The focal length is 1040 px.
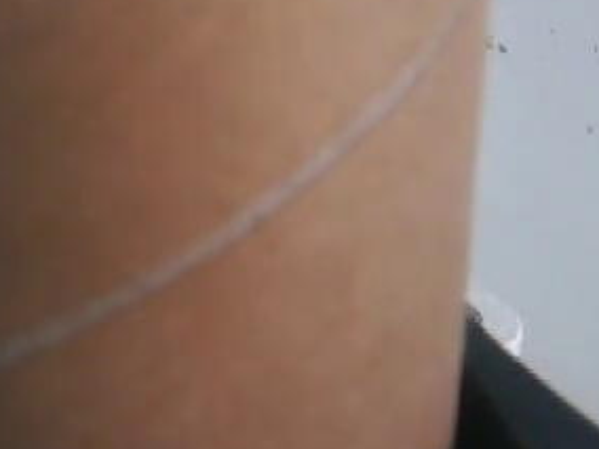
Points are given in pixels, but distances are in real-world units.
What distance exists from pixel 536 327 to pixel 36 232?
0.68m

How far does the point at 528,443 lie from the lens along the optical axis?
0.09 m

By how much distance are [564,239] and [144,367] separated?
2.098 feet

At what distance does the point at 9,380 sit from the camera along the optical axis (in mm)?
75

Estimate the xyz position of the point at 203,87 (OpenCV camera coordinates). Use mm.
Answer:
(-6, -9, 67)

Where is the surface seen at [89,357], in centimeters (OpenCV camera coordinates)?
(-1.5, 0.9, 7.3)

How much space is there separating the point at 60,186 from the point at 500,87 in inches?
25.37

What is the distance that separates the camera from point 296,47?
2.67 inches

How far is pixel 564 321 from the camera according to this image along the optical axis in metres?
0.71

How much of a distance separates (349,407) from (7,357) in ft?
0.08

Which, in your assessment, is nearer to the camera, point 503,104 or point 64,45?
point 64,45

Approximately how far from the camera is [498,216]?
71.9 centimetres

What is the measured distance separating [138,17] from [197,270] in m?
0.02

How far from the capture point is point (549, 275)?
2.309 feet

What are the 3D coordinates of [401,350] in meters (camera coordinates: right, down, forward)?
(0.008, 0.010, 0.084)

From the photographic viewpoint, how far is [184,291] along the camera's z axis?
72 millimetres

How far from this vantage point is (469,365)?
10.1 centimetres

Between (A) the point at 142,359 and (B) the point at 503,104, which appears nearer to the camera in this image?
(A) the point at 142,359

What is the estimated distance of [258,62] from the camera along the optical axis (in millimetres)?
67
